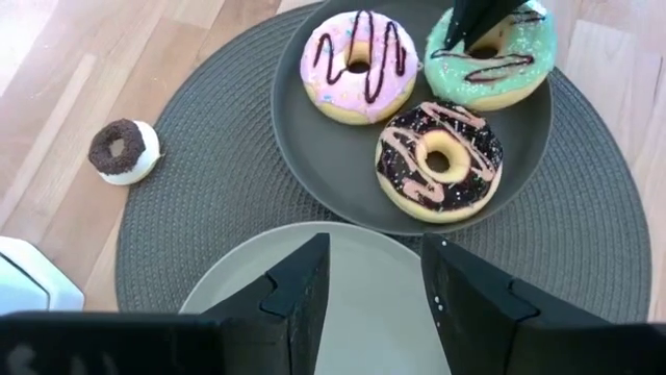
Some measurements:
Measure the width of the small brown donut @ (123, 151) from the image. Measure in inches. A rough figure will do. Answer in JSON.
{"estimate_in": 2}
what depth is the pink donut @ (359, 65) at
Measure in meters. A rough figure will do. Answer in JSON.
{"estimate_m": 0.24}
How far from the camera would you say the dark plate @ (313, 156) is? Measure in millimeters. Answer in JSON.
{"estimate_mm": 240}
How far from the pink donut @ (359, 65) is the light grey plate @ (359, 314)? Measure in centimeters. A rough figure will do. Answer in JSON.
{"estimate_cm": 17}
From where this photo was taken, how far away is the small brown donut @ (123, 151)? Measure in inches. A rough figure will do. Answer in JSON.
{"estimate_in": 9}
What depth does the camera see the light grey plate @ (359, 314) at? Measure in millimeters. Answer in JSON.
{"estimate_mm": 217}
